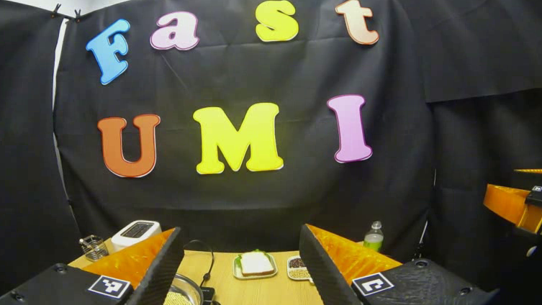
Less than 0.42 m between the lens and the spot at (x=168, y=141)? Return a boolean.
false
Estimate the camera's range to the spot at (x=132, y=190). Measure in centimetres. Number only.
85
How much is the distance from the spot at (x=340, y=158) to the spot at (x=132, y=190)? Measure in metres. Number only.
0.88
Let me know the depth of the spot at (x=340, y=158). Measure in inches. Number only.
35
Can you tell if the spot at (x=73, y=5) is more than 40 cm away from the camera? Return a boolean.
true
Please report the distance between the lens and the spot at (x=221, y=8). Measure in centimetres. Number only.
82
